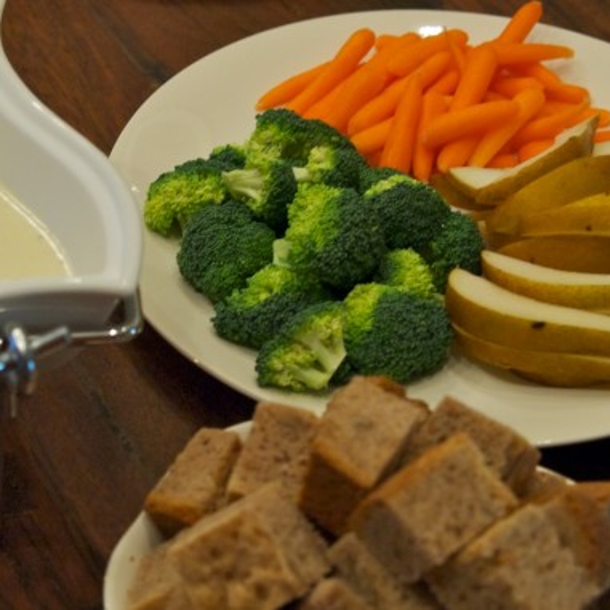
**need width of the cubed bread at (431,508)**
2.6 centimetres.

**Given the baby carrot at (404,127) and the cubed bread at (431,508), return the one farther from the camera.**
The baby carrot.

**From this photo, how wide is the orange carrot at (468,122)?**
1.6 centimetres.

**I want to know how far the broccoli floret at (264,305) is from the camera.**
60.7 centimetres.

**Can you tell how far the sliced pear at (525,170) is from the camera?**
64.5 centimetres.

